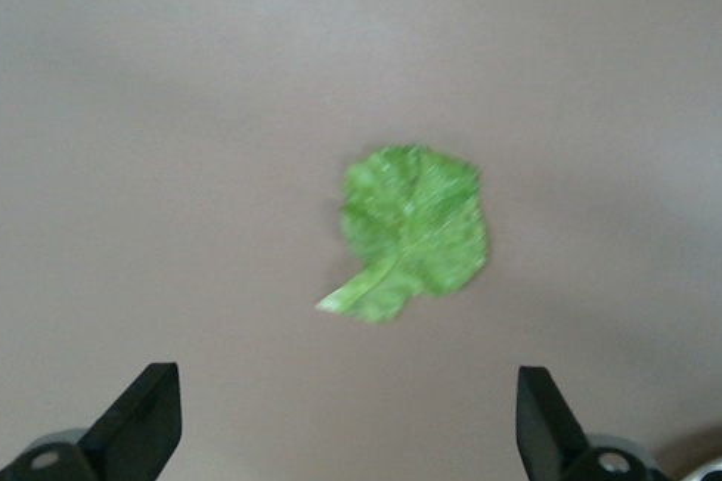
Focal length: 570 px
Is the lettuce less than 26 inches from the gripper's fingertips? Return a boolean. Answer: true
